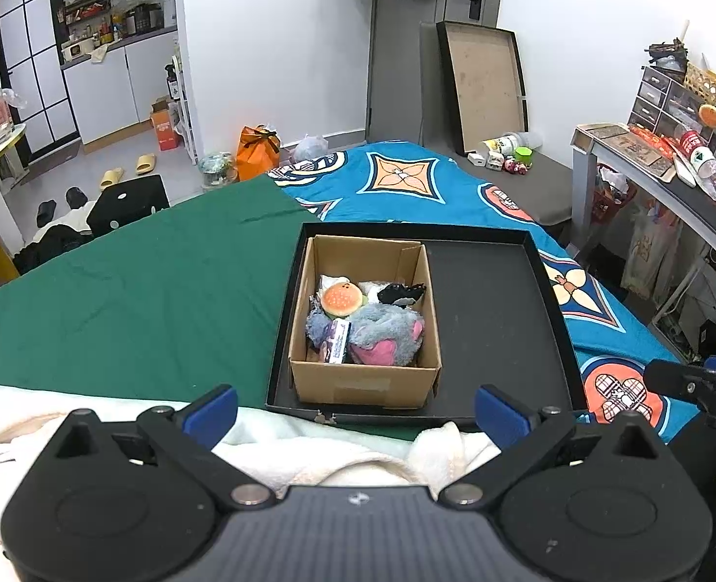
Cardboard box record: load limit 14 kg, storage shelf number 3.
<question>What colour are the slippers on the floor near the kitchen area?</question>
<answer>Yellow</answer>
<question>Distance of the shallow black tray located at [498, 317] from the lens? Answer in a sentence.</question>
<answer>The distance from the camera to the shallow black tray located at [498, 317] is 488 millimetres.</answer>
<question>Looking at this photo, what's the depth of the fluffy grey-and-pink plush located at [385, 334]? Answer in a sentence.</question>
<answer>The distance from the camera to the fluffy grey-and-pink plush located at [385, 334] is 371 millimetres.</answer>
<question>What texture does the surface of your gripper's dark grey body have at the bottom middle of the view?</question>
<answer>Parallel raised ridges</answer>
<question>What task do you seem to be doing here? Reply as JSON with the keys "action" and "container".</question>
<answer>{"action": "packing or unpacking assorted items", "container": "cardboard box"}</answer>
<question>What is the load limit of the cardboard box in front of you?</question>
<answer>The cardboard box has a load limit of 14 kg.</answer>
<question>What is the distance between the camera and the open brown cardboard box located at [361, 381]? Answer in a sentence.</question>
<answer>Seen from the camera, the open brown cardboard box located at [361, 381] lies at a depth of 340 millimetres.</answer>
